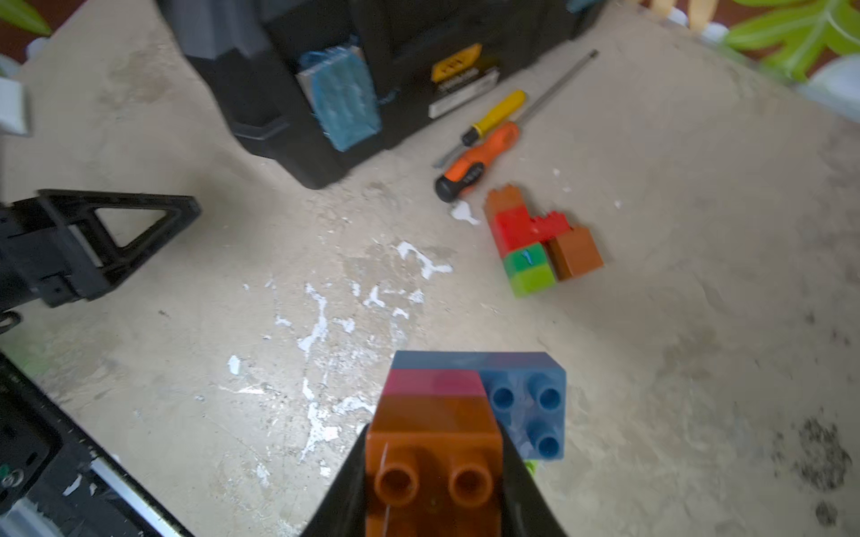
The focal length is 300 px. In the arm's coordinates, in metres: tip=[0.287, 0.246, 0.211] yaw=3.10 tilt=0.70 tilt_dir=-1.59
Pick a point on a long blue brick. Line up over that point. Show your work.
Long blue brick: at (524, 379)
Going straight down, the gripper lands at: (429, 439)
Gap right in the picture ≈ 0.033 m
Gap up in the picture ≈ 0.016 m
Picture right, in the arm's axes = (cos(yaw), sin(yaw)) = (cos(3.10), sin(3.10)) = (-0.999, 0.042)
Picture up, in the arm's axes = (-sin(yaw), cos(yaw)) = (-0.042, -0.999)
Move = gap right × picture right + gap up × picture up = 0.033 × (-0.999, 0.042) + 0.016 × (-0.042, -0.999) = (-0.034, -0.015) m
New position = tip + move = (0.287, 0.246) + (-0.034, -0.015) = (0.253, 0.231) m
Length of the move = √((-0.034)² + (-0.015)²) = 0.037 m
Already lined up (within 0.02 m)? 0.037 ≥ 0.02, so no
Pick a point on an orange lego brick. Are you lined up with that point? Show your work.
Orange lego brick: at (574, 256)
Going straight down, the gripper lands at: (429, 439)
Gap right in the picture ≈ 0.131 m
Gap up in the picture ≈ 0.104 m
Picture right, in the arm's axes = (cos(yaw), sin(yaw)) = (cos(3.10), sin(3.10)) = (-0.999, 0.042)
Picture up, in the arm's axes = (-sin(yaw), cos(yaw)) = (-0.042, -0.999)
Move = gap right × picture right + gap up × picture up = 0.131 × (-0.999, 0.042) + 0.104 × (-0.042, -0.999) = (-0.135, -0.098) m
New position = tip + move = (0.287, 0.246) + (-0.135, -0.098) = (0.152, 0.148) m
Length of the move = √((-0.135)² + (-0.098)²) = 0.167 m
Lined up (within 0.02 m)? 0.167 ≥ 0.02, so no
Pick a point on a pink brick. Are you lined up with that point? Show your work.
Pink brick: at (407, 381)
Going straight down, the gripper lands at: (429, 439)
Gap right in the picture ≈ -0.007 m
Gap up in the picture ≈ 0.017 m
Picture right, in the arm's axes = (cos(yaw), sin(yaw)) = (cos(3.10), sin(3.10)) = (-0.999, 0.042)
Picture up, in the arm's axes = (-sin(yaw), cos(yaw)) = (-0.042, -0.999)
Move = gap right × picture right + gap up × picture up = -0.007 × (-0.999, 0.042) + 0.017 × (-0.042, -0.999) = (0.006, -0.017) m
New position = tip + move = (0.287, 0.246) + (0.006, -0.017) = (0.293, 0.229) m
Length of the move = √(0.006² + (-0.017)²) = 0.018 m
Lined up (within 0.02 m)? 0.018 < 0.02, so yes
